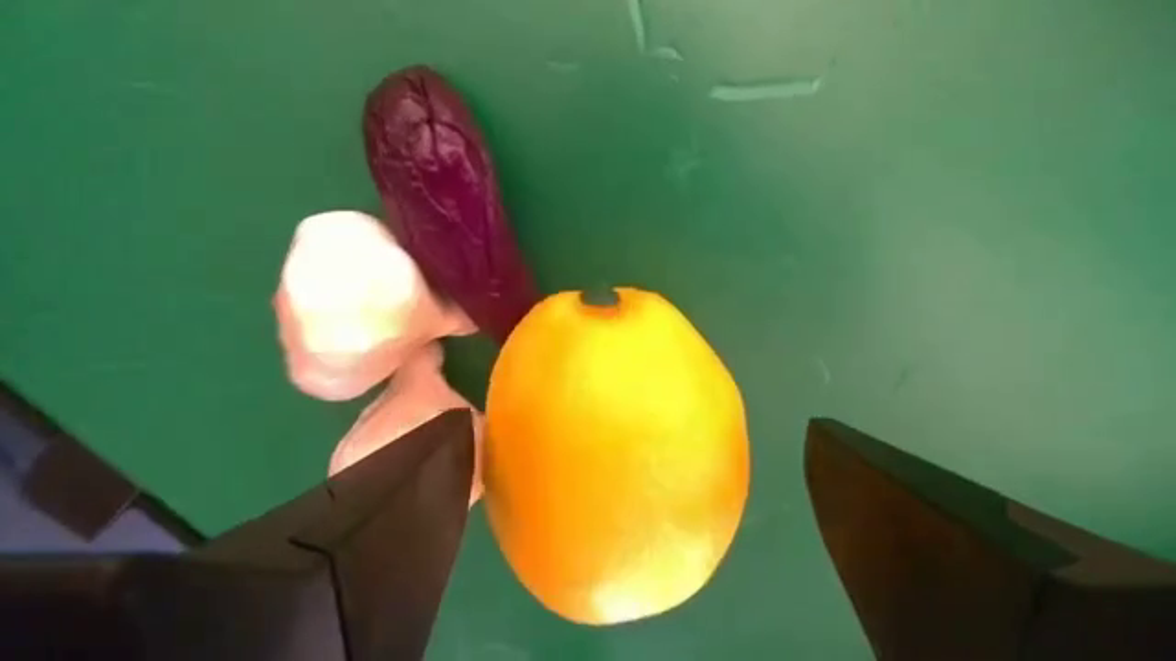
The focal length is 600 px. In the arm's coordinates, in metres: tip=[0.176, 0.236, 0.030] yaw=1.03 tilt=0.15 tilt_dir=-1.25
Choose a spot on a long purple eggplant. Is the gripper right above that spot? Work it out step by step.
Long purple eggplant: pixel (430, 164)
Where the gripper would land: (647, 432)
Error right in the image ~ -0.037 m
Error up in the image ~ 0.046 m
Image right, in the arm's axes = (cos(yaw), sin(yaw)) = (cos(1.03), sin(1.03)) = (0.515, 0.857)
Image up, in the arm's axes = (-sin(yaw), cos(yaw)) = (-0.857, 0.515)
Move = error right * image right + error up * image up = -0.037 * (0.515, 0.857) + 0.046 * (-0.857, 0.515) = (-0.058, -0.008) m
Target = tip + move = (0.176, 0.236) + (-0.058, -0.008) = (0.118, 0.228) m
Distance to move = sqrt((-0.058)**2 + (-0.008)**2) = 0.059 m
Lined up (within 0.02 m)? 0.059 >= 0.02, so no
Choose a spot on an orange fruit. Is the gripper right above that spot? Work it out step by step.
Orange fruit: pixel (618, 456)
Where the gripper would land: (647, 432)
Error right in the image ~ -0.004 m
Error up in the image ~ 0.015 m (as if seen from straight overhead; perspective puts the point's pixel below the landing spot)
Image right, in the arm's axes = (cos(yaw), sin(yaw)) = (cos(1.03), sin(1.03)) = (0.515, 0.857)
Image up, in the arm's axes = (-sin(yaw), cos(yaw)) = (-0.857, 0.515)
Move = error right * image right + error up * image up = -0.004 * (0.515, 0.857) + 0.015 * (-0.857, 0.515) = (-0.015, 0.004) m
Target = tip + move = (0.176, 0.236) + (-0.015, 0.004) = (0.161, 0.240) m
Distance to move = sqrt((-0.015)**2 + 0.004**2) = 0.016 m
Lined up (within 0.02 m)? 0.016 < 0.02, so yes
